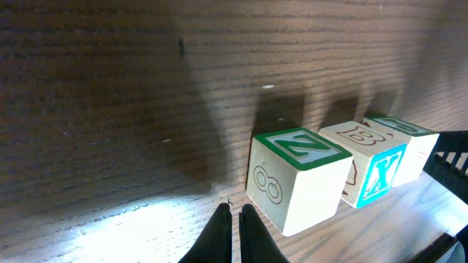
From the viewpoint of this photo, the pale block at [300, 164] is 8 cm away.
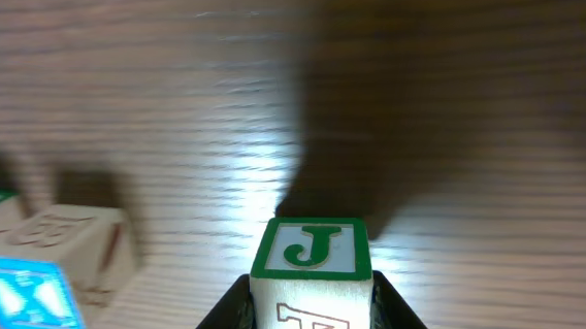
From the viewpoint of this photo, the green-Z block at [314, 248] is 9 cm away.
